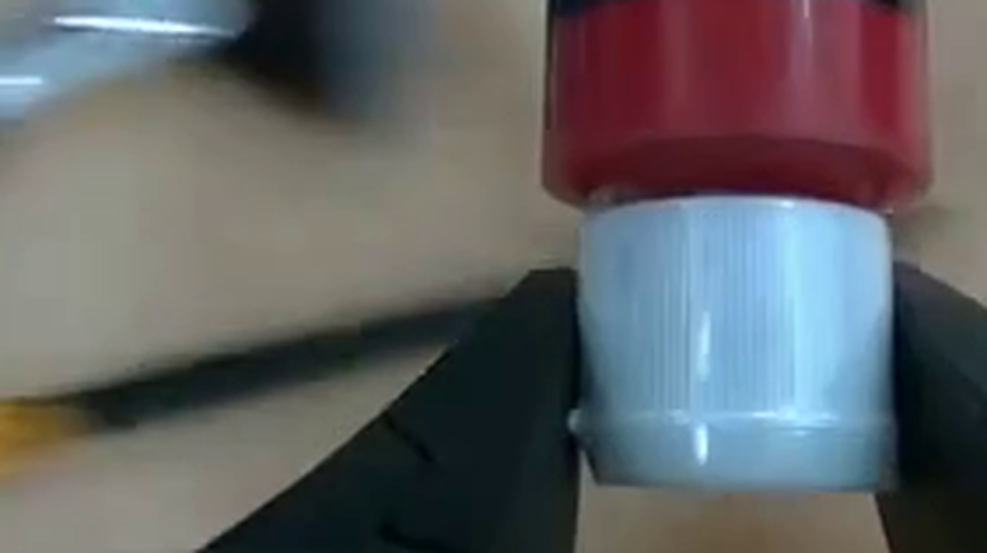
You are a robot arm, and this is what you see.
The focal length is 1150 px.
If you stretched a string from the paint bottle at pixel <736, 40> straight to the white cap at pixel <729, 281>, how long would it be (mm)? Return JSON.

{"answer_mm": 19}

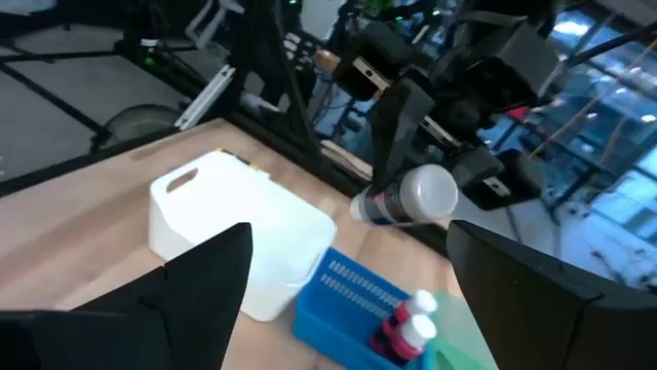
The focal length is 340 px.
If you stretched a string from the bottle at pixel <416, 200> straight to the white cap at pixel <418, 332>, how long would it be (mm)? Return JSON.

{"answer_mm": 190}

